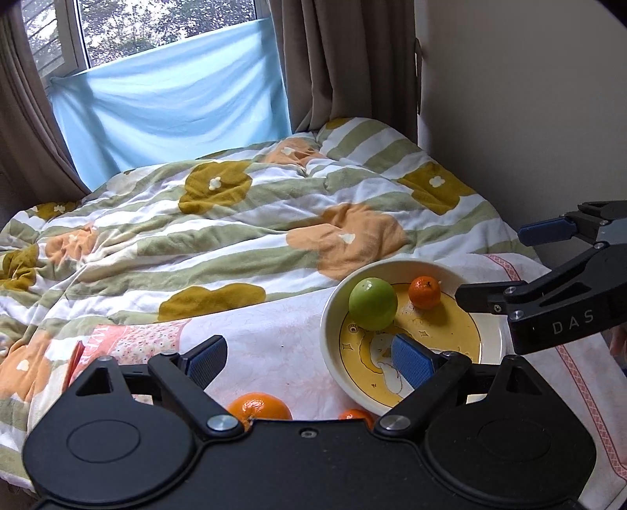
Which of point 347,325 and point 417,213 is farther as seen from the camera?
point 417,213

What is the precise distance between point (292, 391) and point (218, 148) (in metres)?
1.338

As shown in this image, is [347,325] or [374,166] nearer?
[347,325]

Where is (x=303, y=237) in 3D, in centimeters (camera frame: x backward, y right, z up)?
(-70.0, -1.4, 8.3)

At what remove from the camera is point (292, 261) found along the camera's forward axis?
651mm

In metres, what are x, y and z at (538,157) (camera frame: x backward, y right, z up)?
(-0.644, 0.709, 0.354)

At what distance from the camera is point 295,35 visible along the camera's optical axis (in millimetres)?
845

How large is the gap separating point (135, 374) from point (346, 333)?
0.254 m

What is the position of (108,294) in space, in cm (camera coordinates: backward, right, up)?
(-67.0, -55.4, -6.1)

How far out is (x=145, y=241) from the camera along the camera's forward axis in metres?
0.739

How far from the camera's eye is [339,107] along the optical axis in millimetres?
1038

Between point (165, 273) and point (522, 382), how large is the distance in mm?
768

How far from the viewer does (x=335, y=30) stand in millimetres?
820

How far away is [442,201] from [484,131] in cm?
41.3

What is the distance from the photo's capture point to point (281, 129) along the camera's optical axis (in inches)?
51.84

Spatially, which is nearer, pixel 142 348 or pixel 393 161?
pixel 142 348

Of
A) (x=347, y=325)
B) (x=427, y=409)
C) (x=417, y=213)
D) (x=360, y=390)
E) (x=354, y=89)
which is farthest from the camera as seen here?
(x=354, y=89)

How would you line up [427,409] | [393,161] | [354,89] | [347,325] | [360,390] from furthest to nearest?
[354,89] > [393,161] > [347,325] > [360,390] > [427,409]

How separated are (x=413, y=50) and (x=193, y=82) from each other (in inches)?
39.87

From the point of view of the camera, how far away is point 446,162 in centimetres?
112.3

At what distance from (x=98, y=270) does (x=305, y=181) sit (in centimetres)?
67.0

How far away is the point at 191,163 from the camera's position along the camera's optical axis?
3.143 ft

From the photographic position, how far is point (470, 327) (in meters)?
0.297
